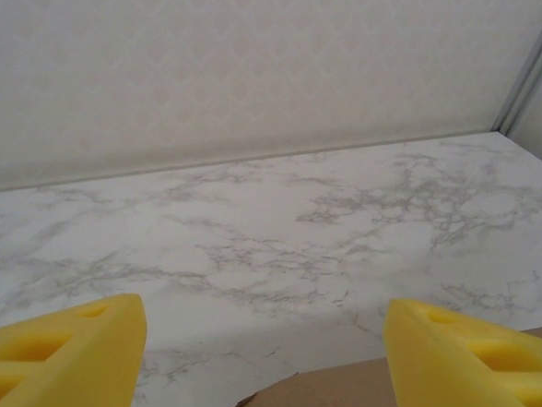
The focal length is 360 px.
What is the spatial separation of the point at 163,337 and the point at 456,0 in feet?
2.28

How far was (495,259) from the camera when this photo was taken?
0.51 metres

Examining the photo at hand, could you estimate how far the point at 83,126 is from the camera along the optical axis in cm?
55.4

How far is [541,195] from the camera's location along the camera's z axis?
64.4cm

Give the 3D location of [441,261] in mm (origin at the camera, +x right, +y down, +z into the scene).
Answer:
(238, 81, 505)

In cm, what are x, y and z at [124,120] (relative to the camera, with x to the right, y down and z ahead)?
(-23.4, -13.3, 56.9)

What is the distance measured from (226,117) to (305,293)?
33.5 cm

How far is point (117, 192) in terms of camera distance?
1.856ft

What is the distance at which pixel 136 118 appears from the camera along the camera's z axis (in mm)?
574

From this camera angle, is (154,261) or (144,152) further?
(144,152)

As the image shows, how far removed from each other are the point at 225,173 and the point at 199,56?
19.2 centimetres

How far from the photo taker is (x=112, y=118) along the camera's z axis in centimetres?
56.1

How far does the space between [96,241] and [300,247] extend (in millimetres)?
279

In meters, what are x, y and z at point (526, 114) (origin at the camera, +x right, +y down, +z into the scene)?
(0.572, -0.198, 0.813)

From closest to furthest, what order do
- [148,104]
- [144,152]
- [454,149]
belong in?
1. [148,104]
2. [144,152]
3. [454,149]

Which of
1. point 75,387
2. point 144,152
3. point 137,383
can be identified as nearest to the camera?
point 75,387

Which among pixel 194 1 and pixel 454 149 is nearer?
pixel 194 1

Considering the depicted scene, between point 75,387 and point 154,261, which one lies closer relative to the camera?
point 75,387

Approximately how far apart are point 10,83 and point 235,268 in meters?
0.40

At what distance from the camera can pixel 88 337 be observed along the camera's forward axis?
0.223 ft

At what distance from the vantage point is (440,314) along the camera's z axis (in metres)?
0.08

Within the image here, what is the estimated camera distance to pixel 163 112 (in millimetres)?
581

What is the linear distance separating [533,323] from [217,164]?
20.44 inches
